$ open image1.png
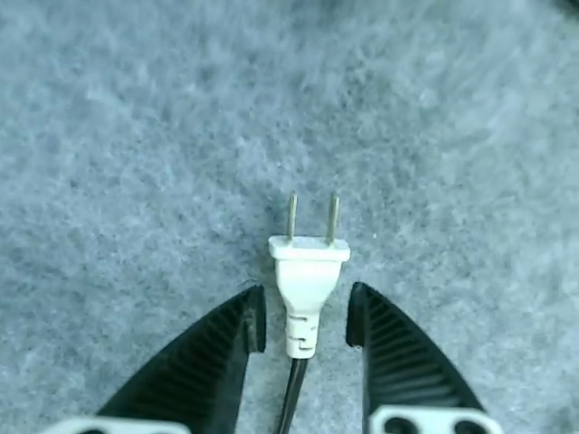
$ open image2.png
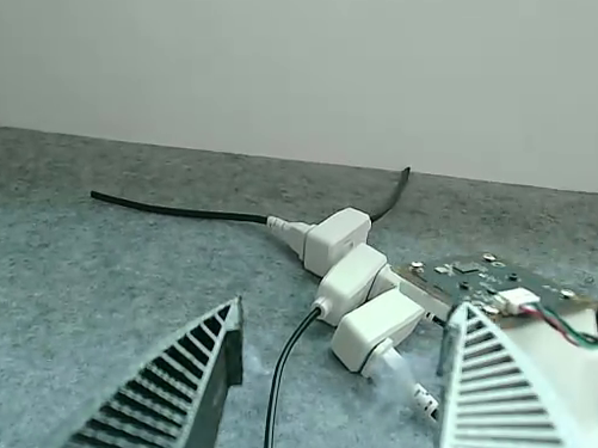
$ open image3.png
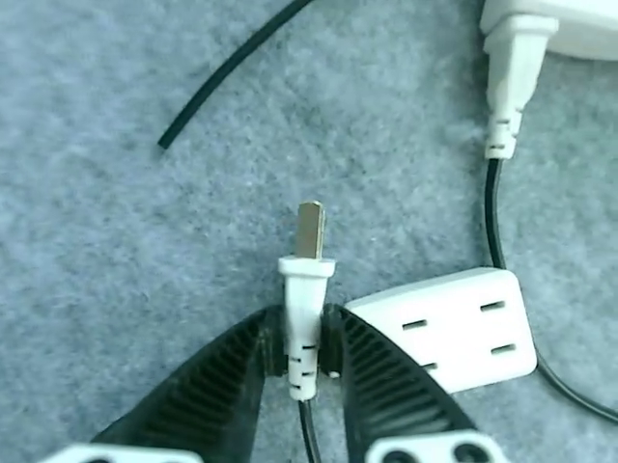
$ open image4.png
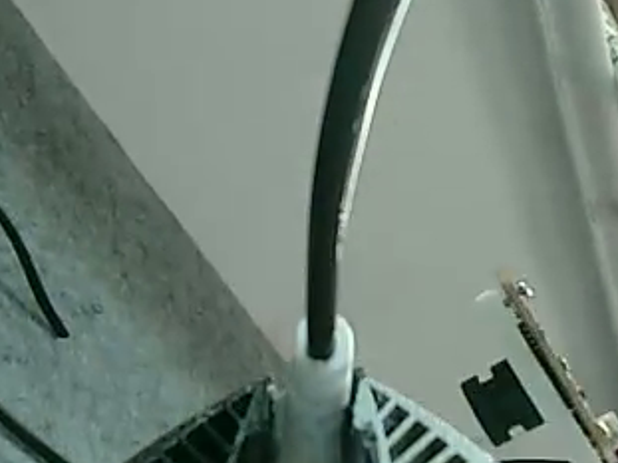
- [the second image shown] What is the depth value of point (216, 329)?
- Estimated at 11.3 centimeters.
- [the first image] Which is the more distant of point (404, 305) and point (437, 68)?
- I think point (404, 305).
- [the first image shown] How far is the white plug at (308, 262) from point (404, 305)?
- 4.3 centimeters or so.
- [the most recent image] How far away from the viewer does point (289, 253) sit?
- Roughly 58.4 centimeters.
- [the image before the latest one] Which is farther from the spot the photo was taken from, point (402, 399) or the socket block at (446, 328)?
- Farther: the socket block at (446, 328)
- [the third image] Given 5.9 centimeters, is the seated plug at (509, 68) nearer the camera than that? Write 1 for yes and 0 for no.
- 0
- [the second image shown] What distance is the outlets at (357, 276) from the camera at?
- It's roughly 30.3 centimeters from the lens.
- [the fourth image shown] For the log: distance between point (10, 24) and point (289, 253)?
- roughly 22.4 centimeters
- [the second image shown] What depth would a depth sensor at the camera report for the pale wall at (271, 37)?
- Roughly 42.0 centimeters from the viewpoint.
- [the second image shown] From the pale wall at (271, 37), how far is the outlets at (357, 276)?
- About 21.7 centimeters apart.
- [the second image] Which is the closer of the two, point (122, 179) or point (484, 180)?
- Pretty sure it's point (122, 179).
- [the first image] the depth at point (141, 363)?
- Depth: 13.8 centimeters.
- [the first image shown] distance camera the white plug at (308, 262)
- It's 11.4 centimeters away.
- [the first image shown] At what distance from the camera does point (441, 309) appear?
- Maybe 13.8 centimeters.
